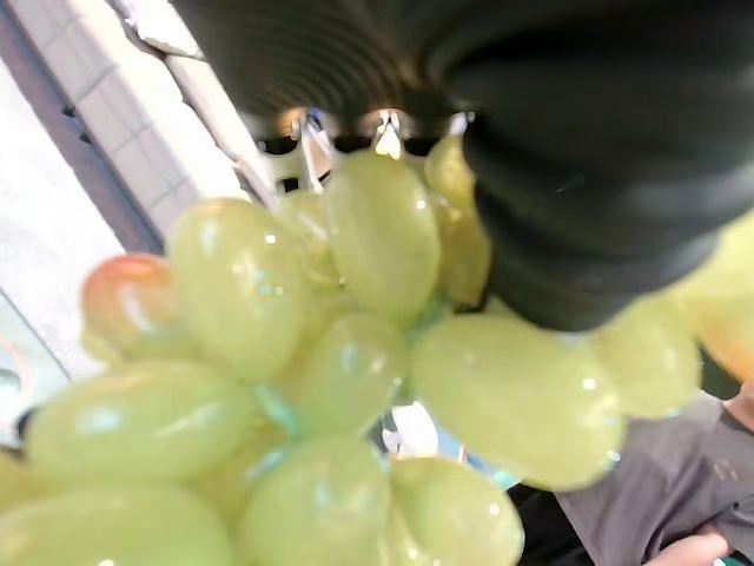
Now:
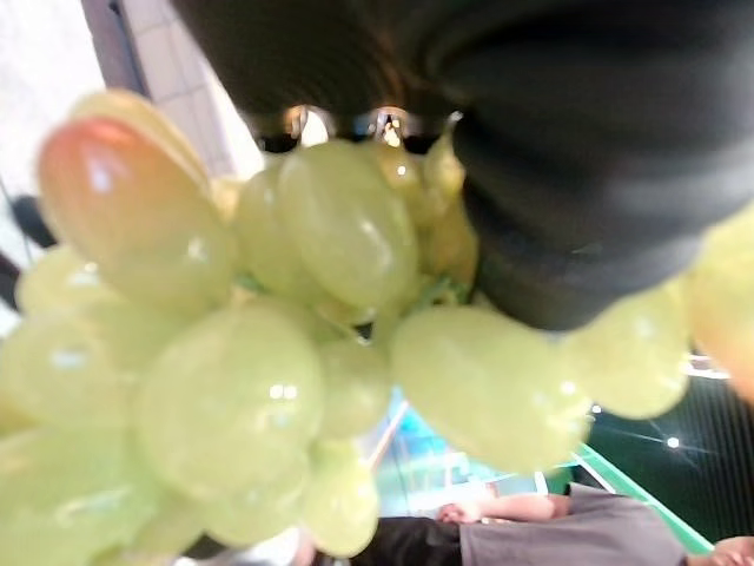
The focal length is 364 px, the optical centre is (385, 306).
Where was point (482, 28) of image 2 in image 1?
on the gripper
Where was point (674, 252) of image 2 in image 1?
on the gripper
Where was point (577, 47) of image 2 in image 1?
on the gripper
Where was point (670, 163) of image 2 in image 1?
on the gripper
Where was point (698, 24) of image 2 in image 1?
on the gripper
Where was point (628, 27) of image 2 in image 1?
on the gripper
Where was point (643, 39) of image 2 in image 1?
on the gripper
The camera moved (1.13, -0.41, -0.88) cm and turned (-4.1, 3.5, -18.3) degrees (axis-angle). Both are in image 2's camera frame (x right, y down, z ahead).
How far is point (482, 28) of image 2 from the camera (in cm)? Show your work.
Same point in image 1: it moves with the camera, so can't triangulate
Depth: about 4.3 cm
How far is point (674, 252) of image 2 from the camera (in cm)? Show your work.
Same point in image 1: it moves with the camera, so can't triangulate
Depth: about 5.8 cm
